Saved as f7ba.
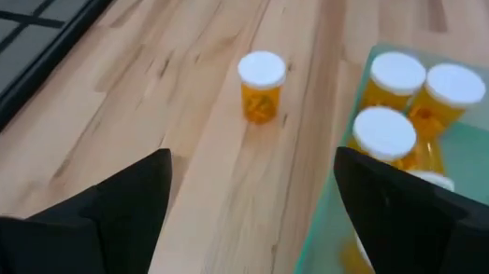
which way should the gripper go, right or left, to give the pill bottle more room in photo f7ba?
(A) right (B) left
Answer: (B) left
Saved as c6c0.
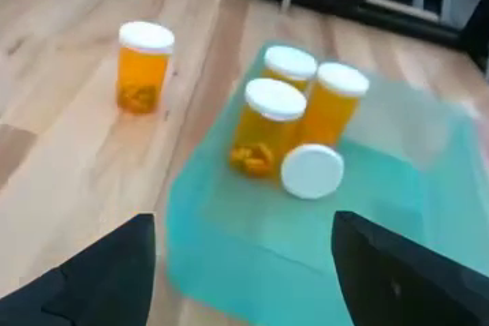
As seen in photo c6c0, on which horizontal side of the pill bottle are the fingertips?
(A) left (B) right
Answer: (B) right
